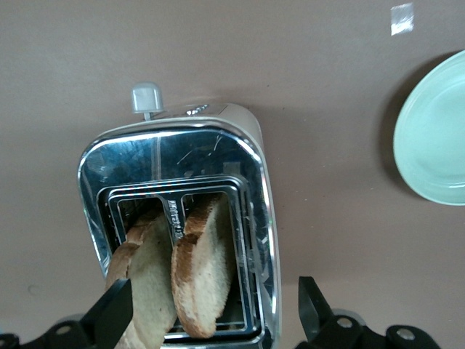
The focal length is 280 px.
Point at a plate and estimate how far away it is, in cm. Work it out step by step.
Location: (430, 126)
Endpoints: (429, 73), (429, 199)
Apparent span = 199 - 73 = 126 px
Physical span: about 16.4 cm
Distance from the camera = focal length * physical span / apparent span = 280 * 16.4 / 126 = 36.4 cm
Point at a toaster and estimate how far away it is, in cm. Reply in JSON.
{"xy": [187, 152], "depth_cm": 20.3}
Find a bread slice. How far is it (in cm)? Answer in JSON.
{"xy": [204, 268], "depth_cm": 21.2}
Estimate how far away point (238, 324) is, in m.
0.264
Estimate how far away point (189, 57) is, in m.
0.352
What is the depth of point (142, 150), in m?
0.204
